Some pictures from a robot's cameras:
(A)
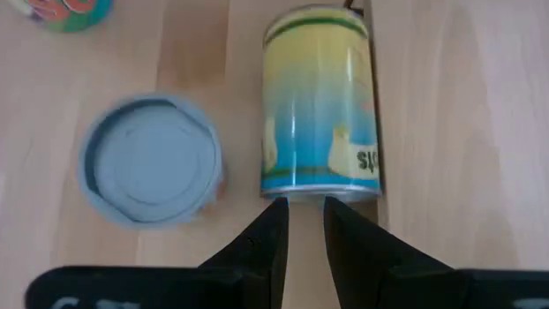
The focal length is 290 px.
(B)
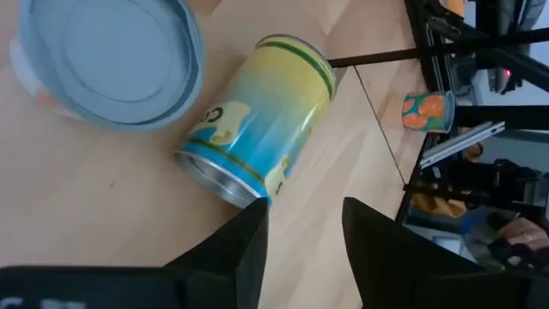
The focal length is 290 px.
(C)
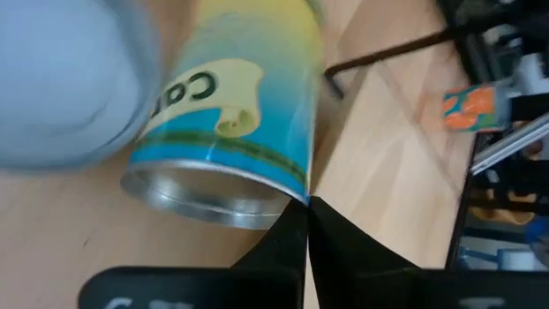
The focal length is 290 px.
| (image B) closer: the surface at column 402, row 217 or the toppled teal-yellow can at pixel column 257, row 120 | the toppled teal-yellow can at pixel column 257, row 120 |
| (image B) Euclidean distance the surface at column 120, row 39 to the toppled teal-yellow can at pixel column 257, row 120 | 0.073 metres |
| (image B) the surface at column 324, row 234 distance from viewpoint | 0.242 metres |
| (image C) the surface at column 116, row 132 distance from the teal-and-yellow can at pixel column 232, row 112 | 0.081 metres |
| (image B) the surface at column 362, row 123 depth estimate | 0.269 metres |
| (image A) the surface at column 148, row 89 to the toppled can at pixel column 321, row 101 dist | 0.131 metres |
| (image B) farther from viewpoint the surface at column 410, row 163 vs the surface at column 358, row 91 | the surface at column 410, row 163 |
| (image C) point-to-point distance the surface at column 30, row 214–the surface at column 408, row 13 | 0.387 metres |
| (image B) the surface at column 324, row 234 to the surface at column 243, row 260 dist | 0.191 metres |
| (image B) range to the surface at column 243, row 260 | 0.063 metres |
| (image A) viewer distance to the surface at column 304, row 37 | 0.153 metres |
